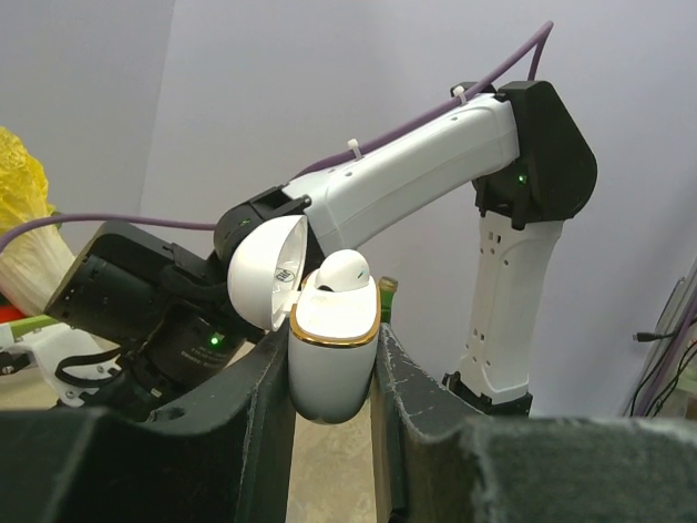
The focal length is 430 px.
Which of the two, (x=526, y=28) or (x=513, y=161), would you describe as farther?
(x=526, y=28)

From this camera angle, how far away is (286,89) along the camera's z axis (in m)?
0.811

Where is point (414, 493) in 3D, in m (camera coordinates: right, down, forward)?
(0.008, 0.029, 0.053)

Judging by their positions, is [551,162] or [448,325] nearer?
[551,162]

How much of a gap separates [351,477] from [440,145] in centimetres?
37.6

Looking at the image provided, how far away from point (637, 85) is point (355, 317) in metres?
0.737

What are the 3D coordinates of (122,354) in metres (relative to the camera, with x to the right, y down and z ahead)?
(-0.155, 0.064, 0.298)

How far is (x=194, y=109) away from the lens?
87.9 cm

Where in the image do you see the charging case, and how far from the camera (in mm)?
(329, 377), 100 mm

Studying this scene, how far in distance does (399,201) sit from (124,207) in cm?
79.3

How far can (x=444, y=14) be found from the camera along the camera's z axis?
0.706 m

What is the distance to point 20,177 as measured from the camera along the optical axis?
17.47 inches

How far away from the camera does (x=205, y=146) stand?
2.898 ft

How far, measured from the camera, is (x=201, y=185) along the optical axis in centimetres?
89.9

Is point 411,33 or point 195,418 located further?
point 411,33

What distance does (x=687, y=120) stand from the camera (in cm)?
62.0

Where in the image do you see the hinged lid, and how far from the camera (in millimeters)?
(266, 272), 116 millimeters

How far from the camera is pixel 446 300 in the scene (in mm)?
775

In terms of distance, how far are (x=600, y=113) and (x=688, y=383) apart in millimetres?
455
